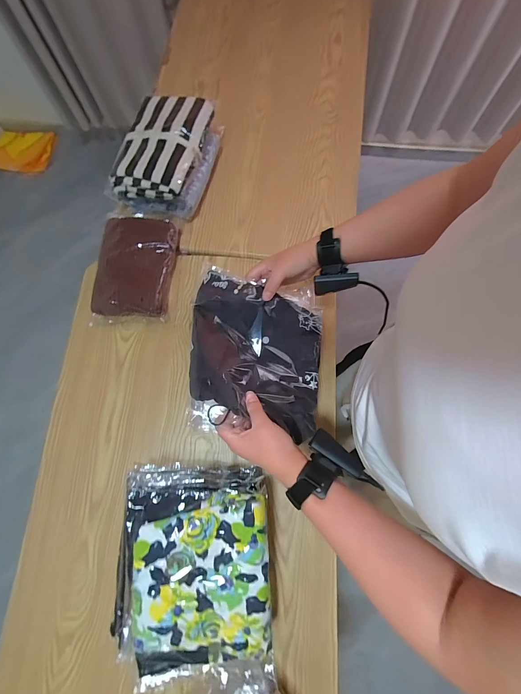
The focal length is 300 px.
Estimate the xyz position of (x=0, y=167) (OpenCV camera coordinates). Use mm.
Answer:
(-1543, -1059, 1761)

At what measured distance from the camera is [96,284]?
655 mm

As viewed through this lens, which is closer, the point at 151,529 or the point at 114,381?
the point at 151,529

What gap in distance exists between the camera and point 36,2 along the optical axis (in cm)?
114.7

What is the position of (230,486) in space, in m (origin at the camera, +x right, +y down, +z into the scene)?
(-0.050, 0.229, 0.476)

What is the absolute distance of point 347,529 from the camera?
303 millimetres

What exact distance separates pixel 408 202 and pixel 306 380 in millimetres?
294

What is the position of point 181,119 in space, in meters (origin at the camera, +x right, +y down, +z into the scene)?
(-0.176, -0.499, 0.673)

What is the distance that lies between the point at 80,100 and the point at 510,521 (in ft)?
7.005

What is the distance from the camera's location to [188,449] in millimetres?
589

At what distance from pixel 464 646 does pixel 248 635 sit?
0.332 metres

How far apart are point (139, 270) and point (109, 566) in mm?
585

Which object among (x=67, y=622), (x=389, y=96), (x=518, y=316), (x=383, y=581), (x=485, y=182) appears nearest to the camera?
(x=518, y=316)

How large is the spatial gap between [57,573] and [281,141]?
45.44 inches

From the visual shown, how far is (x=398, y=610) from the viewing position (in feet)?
0.844

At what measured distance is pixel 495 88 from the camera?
1.399m

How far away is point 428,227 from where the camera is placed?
0.405 metres

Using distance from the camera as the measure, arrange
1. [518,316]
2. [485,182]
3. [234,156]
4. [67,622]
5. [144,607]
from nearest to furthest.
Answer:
[518,316]
[485,182]
[144,607]
[67,622]
[234,156]

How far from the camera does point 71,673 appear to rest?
1.593ft

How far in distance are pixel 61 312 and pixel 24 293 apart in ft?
0.600

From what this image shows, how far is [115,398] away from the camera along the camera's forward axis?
63.6cm

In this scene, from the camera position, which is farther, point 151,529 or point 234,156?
point 234,156
